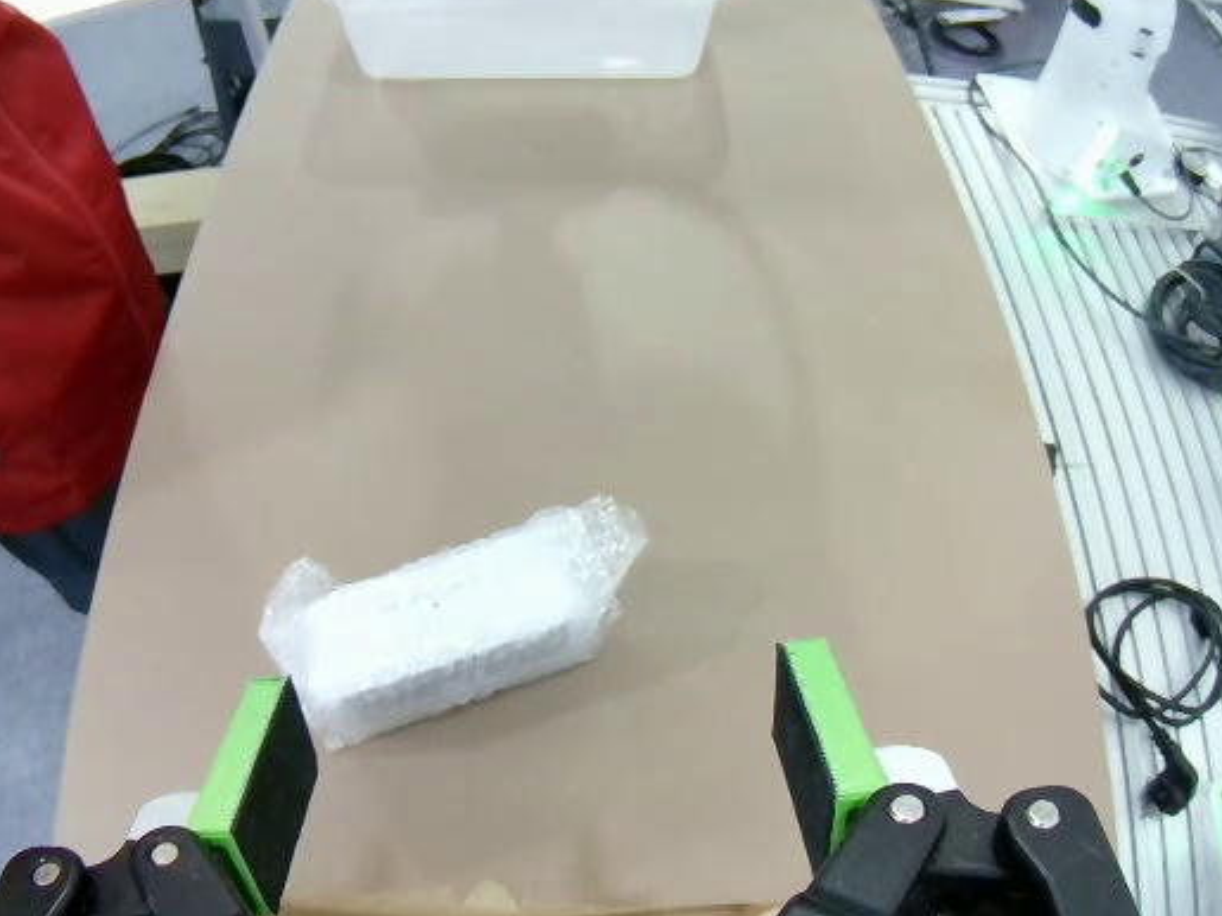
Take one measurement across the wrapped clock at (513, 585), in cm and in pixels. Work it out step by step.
True size ≈ 17.8 cm
Endpoints: (281, 669), (647, 538)
Size in the image = √((647 − 281)² + (669 − 538)²) = 389 px
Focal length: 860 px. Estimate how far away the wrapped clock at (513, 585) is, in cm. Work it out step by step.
Depth = focal length × true size ÷ size in the image = 860 × 17.8 ÷ 389 = 39.4 cm
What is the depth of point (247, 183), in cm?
64.5
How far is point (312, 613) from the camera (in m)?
0.381
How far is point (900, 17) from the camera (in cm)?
230.1
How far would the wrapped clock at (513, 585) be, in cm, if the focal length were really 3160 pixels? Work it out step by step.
Depth = focal length × true size ÷ size in the image = 3160 × 17.8 ÷ 389 = 144.6 cm
